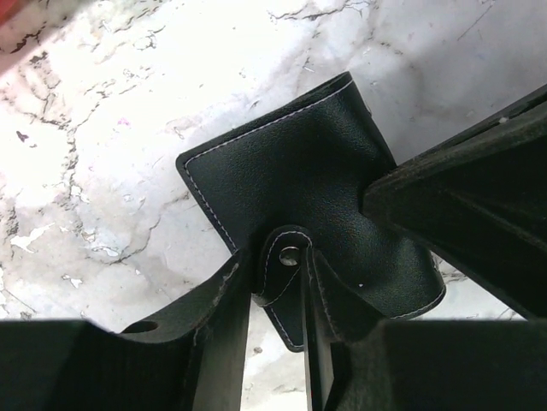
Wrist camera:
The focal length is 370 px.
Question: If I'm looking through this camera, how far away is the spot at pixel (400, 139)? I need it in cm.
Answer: 15 centimeters

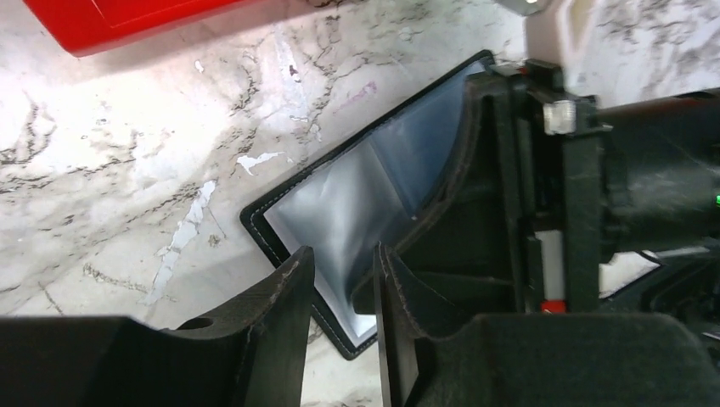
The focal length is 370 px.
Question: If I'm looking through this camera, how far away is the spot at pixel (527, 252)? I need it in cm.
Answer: 13 centimeters

